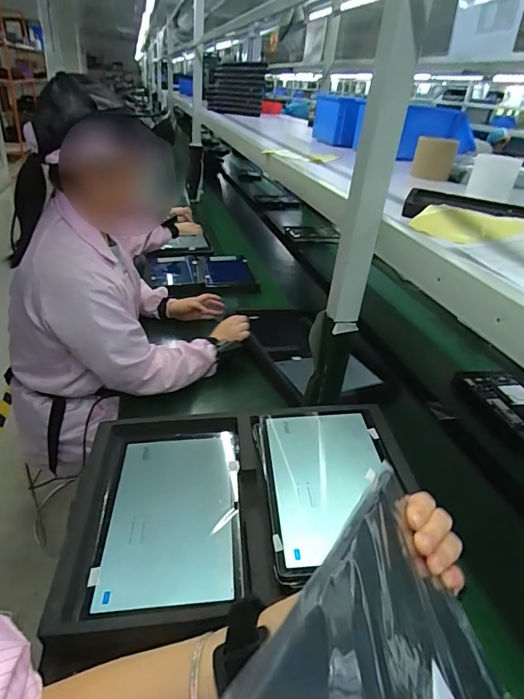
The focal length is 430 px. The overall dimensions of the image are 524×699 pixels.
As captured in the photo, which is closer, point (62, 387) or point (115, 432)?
point (115, 432)

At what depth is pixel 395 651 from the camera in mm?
172

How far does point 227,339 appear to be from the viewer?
3.594 ft

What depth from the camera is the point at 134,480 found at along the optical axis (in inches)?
23.15

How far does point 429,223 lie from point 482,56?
159.7cm

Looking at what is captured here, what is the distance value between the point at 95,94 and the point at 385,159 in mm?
617

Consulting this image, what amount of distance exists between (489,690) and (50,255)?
922 mm

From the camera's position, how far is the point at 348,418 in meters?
0.665

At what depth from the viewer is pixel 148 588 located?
1.531 feet

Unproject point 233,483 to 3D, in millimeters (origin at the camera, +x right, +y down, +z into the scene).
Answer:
(-38, 182, 589)

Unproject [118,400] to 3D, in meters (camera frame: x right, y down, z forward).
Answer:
(-0.361, 0.127, 1.091)

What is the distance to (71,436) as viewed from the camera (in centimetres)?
107.3

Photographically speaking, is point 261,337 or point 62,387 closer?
point 62,387

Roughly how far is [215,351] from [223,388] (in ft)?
0.328

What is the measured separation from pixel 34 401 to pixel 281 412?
72.8 cm

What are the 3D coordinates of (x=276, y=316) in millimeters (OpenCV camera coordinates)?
(46, -101, 1335)

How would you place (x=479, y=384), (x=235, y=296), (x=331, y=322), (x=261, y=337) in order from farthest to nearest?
(x=235, y=296) > (x=261, y=337) > (x=479, y=384) > (x=331, y=322)

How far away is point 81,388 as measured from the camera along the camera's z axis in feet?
3.322

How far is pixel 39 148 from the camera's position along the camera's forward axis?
91.8 centimetres

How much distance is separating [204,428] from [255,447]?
8.3cm

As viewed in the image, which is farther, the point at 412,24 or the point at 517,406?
the point at 517,406

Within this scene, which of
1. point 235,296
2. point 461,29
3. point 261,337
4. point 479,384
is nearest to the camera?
point 479,384

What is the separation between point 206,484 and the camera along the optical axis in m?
0.584
